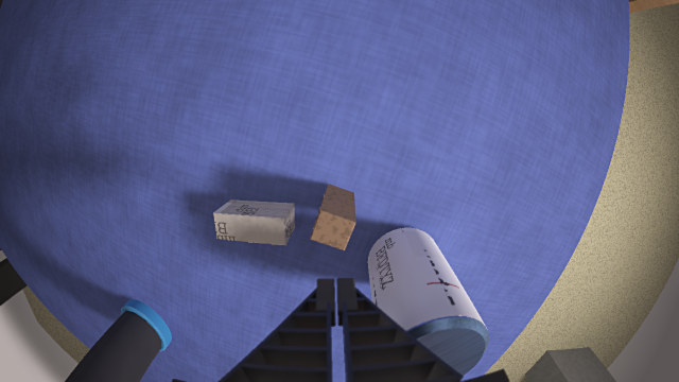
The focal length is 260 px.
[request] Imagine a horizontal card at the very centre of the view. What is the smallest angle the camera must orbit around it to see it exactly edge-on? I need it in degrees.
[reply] about 74 deg
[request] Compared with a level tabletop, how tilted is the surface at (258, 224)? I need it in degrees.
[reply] about 0 deg
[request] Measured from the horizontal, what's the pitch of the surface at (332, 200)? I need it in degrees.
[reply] about 90 deg
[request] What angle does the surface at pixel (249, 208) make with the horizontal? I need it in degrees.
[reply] about 90 deg
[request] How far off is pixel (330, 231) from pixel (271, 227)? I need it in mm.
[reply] about 57 mm
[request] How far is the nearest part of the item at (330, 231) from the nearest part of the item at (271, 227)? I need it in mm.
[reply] about 23 mm
